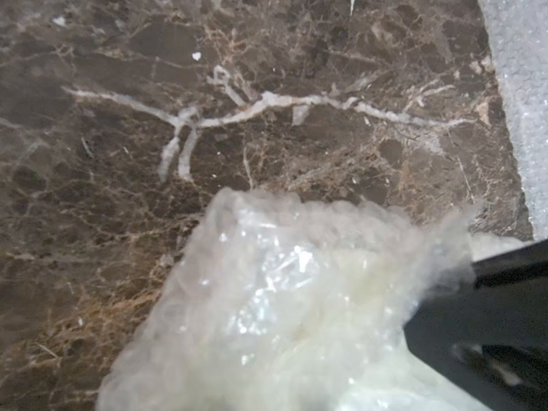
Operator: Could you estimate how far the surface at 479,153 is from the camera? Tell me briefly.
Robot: The camera sees the surface at 479,153 at a depth of 22.9 centimeters.
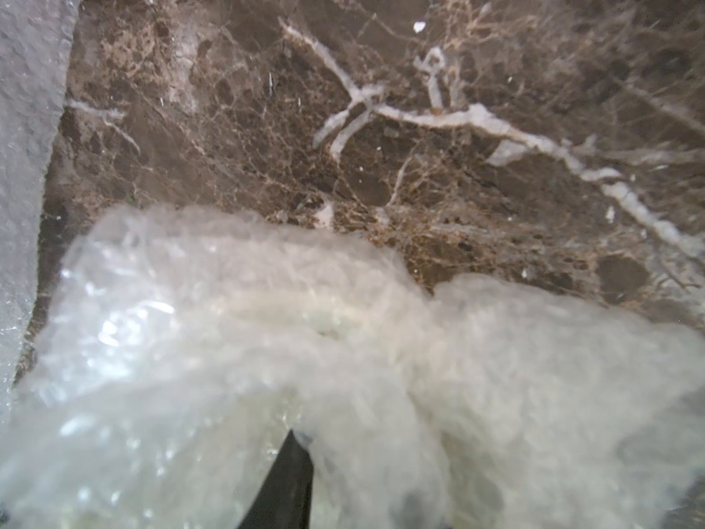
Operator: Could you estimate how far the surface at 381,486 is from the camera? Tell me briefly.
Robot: The camera sees the surface at 381,486 at a depth of 8.6 centimeters.
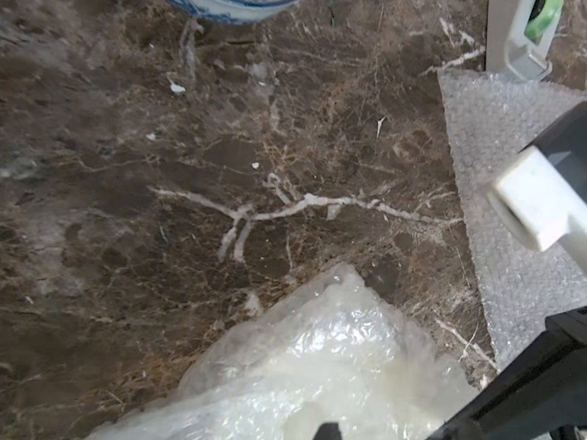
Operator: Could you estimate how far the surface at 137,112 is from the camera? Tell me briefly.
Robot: The camera sees the surface at 137,112 at a depth of 24.2 centimeters.
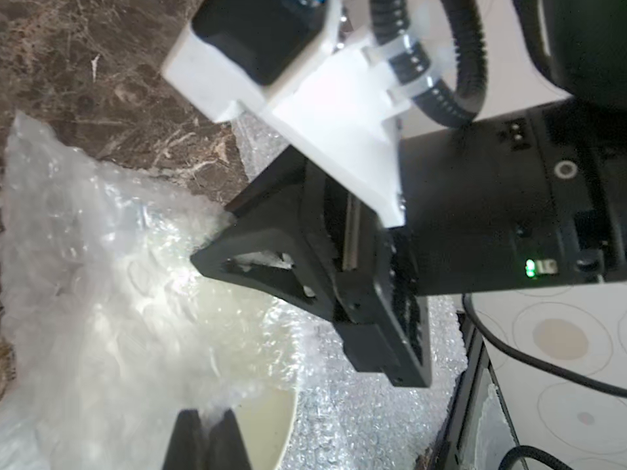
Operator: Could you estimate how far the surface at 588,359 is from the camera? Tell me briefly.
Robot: The camera sees the surface at 588,359 at a depth of 70.5 centimeters.
